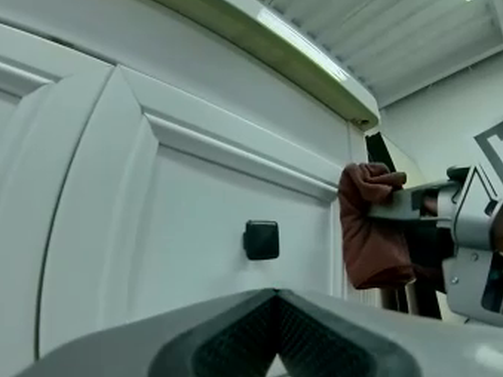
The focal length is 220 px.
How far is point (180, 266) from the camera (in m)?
0.144
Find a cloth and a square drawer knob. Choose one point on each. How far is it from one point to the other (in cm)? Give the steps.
Cloth: at (376, 229), depth ≈ 22.1 cm
Square drawer knob: at (261, 238), depth ≈ 17.1 cm
Difference across the image ≈ 11.8 cm
Depth difference = 22.1 - 17.1 = 5.0 cm
Straight-line distance = √(difference across the image² + depth difference²) = √(11.8² + 5.0²) = 12.8 cm
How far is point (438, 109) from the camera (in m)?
2.281
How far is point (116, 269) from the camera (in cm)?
11.5
